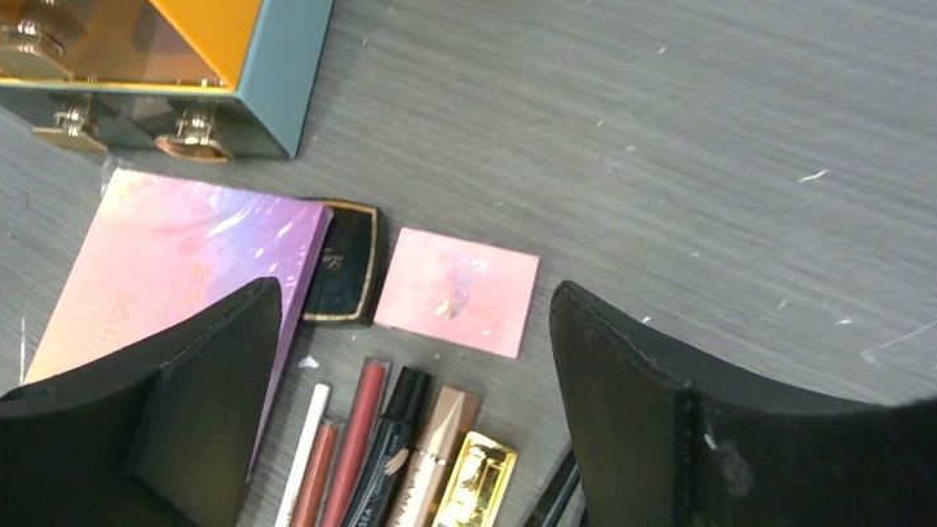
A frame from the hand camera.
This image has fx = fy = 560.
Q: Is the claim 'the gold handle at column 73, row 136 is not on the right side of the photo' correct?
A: yes
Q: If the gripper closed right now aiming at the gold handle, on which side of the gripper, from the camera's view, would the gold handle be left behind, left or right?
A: left
